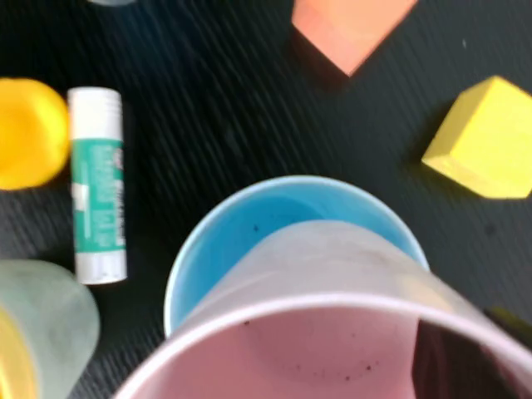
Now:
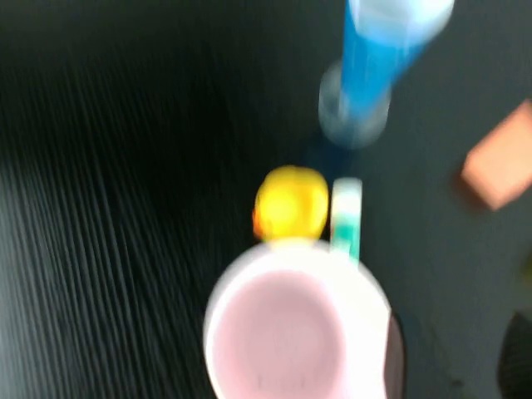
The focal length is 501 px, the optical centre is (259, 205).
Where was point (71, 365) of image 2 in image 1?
out of view
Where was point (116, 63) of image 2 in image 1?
out of view
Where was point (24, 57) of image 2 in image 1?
out of view
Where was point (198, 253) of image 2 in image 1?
out of view
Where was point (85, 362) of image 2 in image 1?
out of view
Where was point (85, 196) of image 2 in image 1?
out of view
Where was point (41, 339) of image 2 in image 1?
out of view
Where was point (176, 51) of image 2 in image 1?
out of view
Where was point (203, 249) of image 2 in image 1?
out of view
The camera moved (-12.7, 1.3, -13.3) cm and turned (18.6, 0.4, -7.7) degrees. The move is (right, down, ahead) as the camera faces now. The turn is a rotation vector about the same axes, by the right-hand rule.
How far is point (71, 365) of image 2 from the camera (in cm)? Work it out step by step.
Same point in image 1: out of view, so can't triangulate
Depth ≈ 31.1 cm
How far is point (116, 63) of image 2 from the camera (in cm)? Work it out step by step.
Same point in image 1: out of view, so can't triangulate
Depth ≈ 37.0 cm
